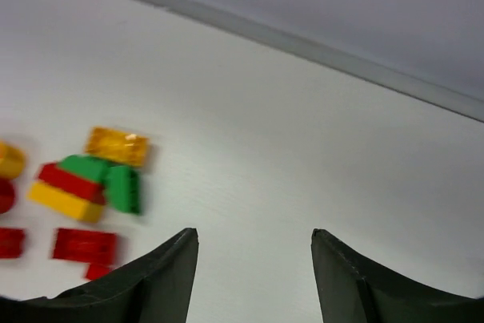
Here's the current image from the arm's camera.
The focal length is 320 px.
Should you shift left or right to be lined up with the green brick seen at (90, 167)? Left
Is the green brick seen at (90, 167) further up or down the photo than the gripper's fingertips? Up
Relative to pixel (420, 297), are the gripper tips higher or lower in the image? Higher
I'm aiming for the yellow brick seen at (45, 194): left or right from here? Left
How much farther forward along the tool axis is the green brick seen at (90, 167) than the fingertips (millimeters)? 135 mm
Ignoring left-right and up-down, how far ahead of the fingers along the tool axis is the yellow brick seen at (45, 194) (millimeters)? 113 mm
